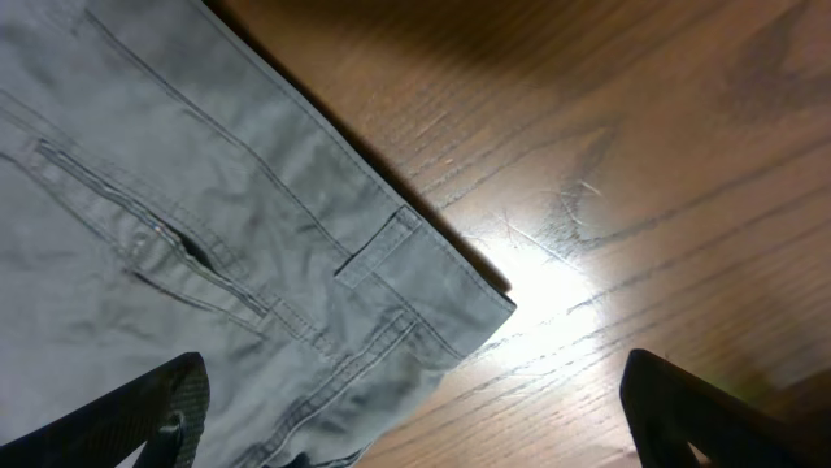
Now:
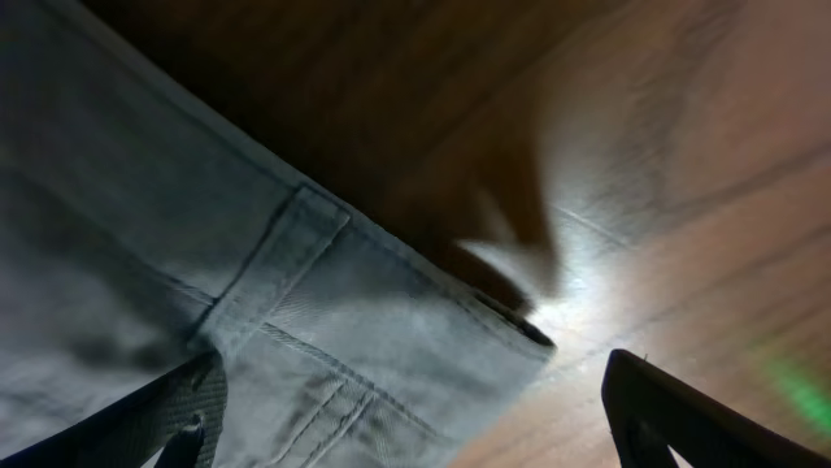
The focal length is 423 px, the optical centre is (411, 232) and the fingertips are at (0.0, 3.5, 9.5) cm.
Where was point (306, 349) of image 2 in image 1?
[389, 290]
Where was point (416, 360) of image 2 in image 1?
[443, 303]
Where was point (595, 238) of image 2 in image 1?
[543, 252]
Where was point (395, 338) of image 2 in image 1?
[434, 290]
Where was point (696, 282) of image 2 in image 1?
[602, 284]
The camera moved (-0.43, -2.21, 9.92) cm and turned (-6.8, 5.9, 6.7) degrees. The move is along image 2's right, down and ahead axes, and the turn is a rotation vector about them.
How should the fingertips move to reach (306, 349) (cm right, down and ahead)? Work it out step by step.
Same point in image 1: (389, 290)
Lens distortion: small
Without the rotation = (389, 290) rotated by (6.8, -5.9, -6.7) degrees = (349, 245)
Disparity in y = 245 - 349 = -104 px
Pixels from centre = 245 - 232 = 13 px
Depth = (focal length * move down - pixels from centre * move ahead) / disparity = (423 * (-2.21) - 13 * 9.92) / (-104) = (-934.83 - 128.96) / (-104) = -1063.79 / (-104) = 10.2 cm
Right of the camera = (x - centre x) * depth / focal length = (306 - 411) * 10.2 / 423 = -2.5 cm
Down from the camera = (y - centre y) * depth / focal length = (349 - 232) * 10.2 / 423 = 2.8 cm
Offset = (right, down, depth) - fingertips = (-2.5, 2.8, 10.2) - (0.0, 3.5, 9.5) = (-2.5, -0.7, 0.7) cm
Between the fingers? maybe
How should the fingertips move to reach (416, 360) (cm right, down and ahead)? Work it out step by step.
Same point in image 1: (443, 303)
Lens distortion: small
Without the rotation = (443, 303) rotated by (6.8, -5.9, -6.7) degrees = (404, 250)
Disparity in y = 250 - 360 = -110 px
Pixels from centre = 250 - 232 = 18 px
Depth = (focal length * move down - pixels from centre * move ahead) / disparity = (423 * (-2.21) - 18 * 9.92) / (-110) = (-934.83 - 178.56) / (-110) = -1113.39 / (-110) = 10.1 cm
Right of the camera = (x - centre x) * depth / focal length = (416 - 411) * 10.1 / 423 = 0.1 cm
Down from the camera = (y - centre y) * depth / focal length = (360 - 232) * 10.1 / 423 = 3.1 cm
Offset = (right, down, depth) - fingertips = (0.1, 3.1, 10.1) - (0.0, 3.5, 9.5) = (0.1, -0.4, 0.6) cm
Between the fingers? maybe
